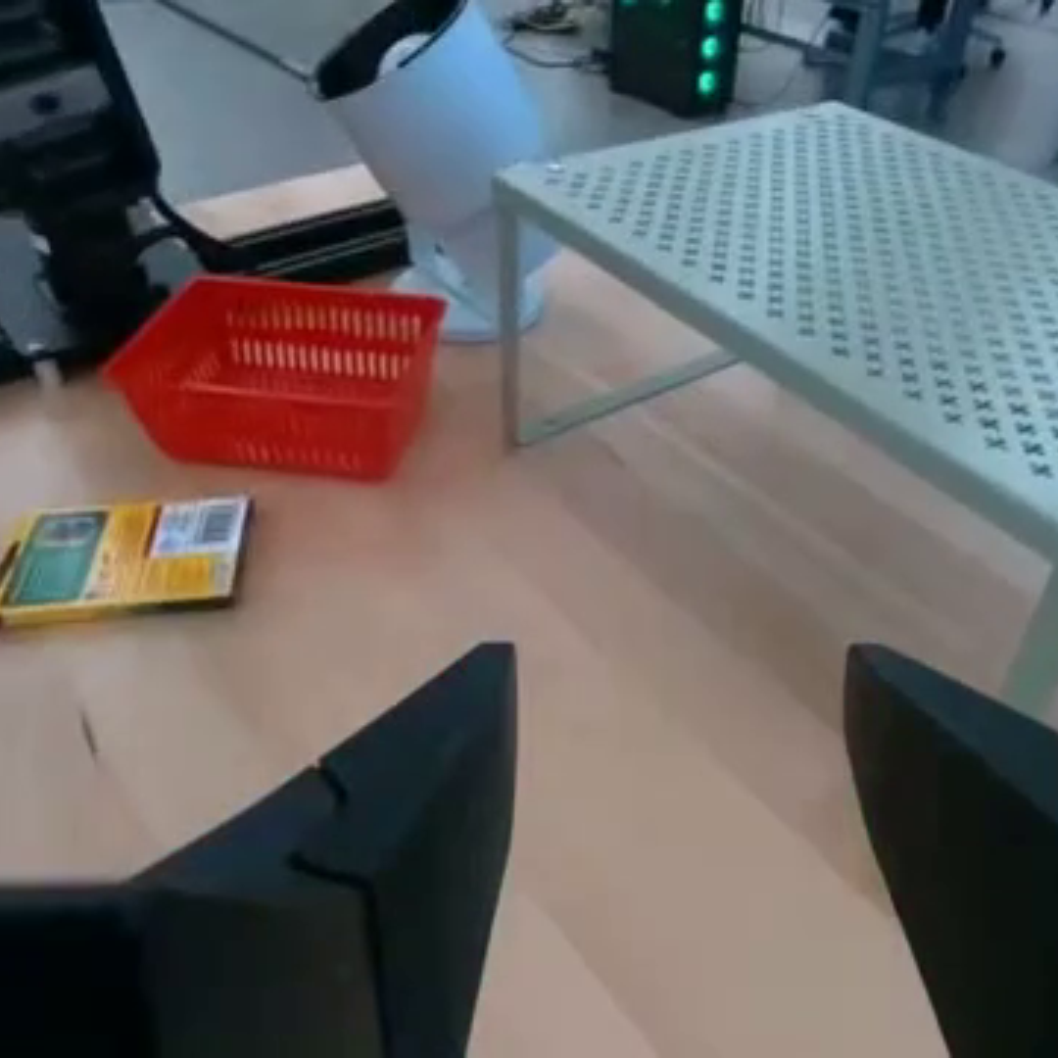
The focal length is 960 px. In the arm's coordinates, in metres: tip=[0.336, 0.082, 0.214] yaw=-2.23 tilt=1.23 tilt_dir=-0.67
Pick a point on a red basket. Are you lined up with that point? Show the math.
Red basket: at (286, 398)
Spot straight below the gripper: below the picture
Offset right in the picture ≈ -0.164 m
Offset up in the picture ≈ 0.324 m
Picture right, in the arm's axes = (cos(yaw), sin(yaw)) = (cos(-2.23), sin(-2.23)) = (-0.612, -0.790)
Picture up, in the arm's axes = (-sin(yaw), cos(yaw)) = (0.790, -0.612)
Move = offset right × picture right + offset up × picture up = -0.164 × (-0.612, -0.790) + 0.324 × (0.790, -0.612) = (0.356, -0.069) m
Target = tip + move = (0.336, 0.082) + (0.356, -0.069) = (0.692, 0.013) m
Length of the move = √(0.356² + (-0.069)²) = 0.363 m
Lined up (within 0.02 m)? 0.363 ≥ 0.02, so no
